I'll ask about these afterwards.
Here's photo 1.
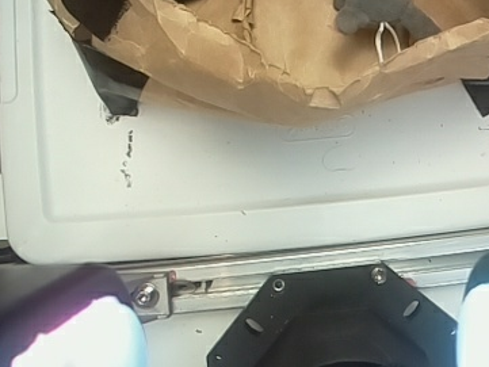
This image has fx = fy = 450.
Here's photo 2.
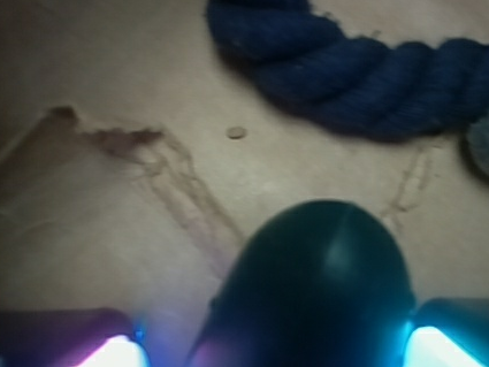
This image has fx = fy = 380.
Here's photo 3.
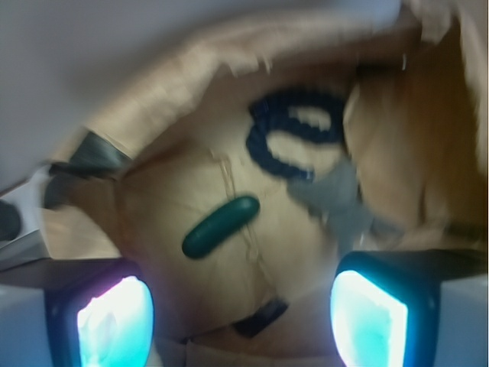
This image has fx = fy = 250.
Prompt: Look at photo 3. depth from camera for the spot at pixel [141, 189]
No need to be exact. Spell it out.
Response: Two hundred twelve millimetres.

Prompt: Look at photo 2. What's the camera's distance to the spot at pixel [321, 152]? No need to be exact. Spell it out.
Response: Seventy-one millimetres.

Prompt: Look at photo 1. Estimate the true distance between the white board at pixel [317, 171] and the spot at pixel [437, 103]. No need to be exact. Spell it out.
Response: Eighty-six millimetres.

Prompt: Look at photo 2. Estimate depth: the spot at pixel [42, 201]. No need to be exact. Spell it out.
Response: Sixty-three millimetres.

